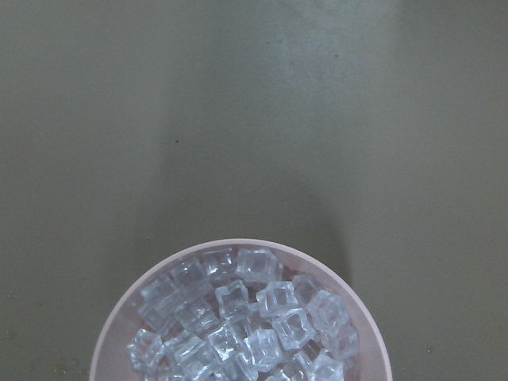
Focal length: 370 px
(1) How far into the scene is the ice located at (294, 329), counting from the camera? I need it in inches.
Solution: 11.0 in
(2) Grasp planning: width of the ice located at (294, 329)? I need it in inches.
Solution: 1.0 in
